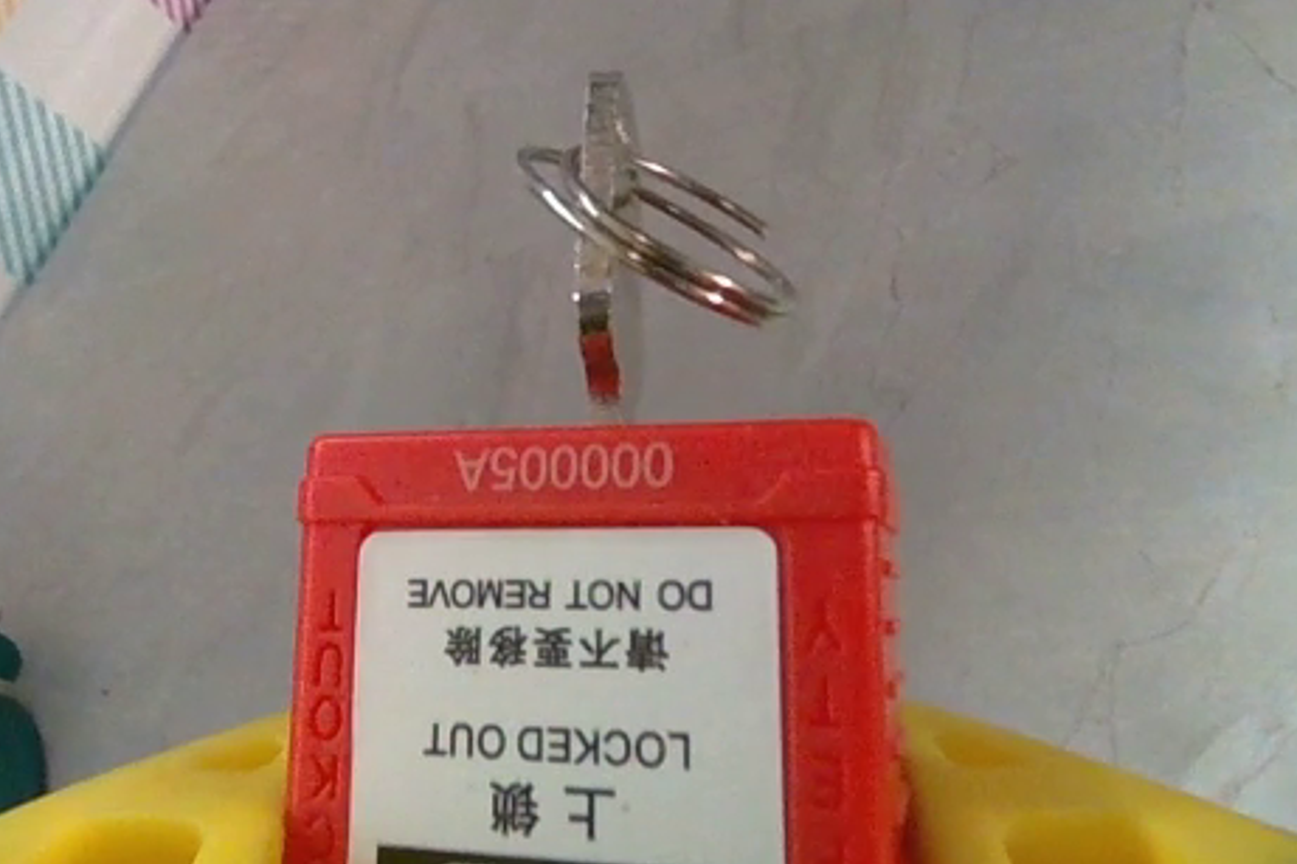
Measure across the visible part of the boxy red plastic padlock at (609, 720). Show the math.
Real span ≈ 3.6 cm
Edge pixels: (291, 720), (896, 720)
Span in pixels = 896 - 291 = 605 px
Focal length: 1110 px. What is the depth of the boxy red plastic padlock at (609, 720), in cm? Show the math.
Depth = focal length × real span / span in pixels = 1110 × 3.6 / 605 = 6.6 cm
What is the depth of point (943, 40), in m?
0.380
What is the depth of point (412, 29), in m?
0.534
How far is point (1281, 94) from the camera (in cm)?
31.4
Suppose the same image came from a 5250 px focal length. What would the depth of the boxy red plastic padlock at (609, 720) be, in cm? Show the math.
Depth = focal length × real span / span in pixels = 5250 × 3.6 / 605 = 31.2 cm
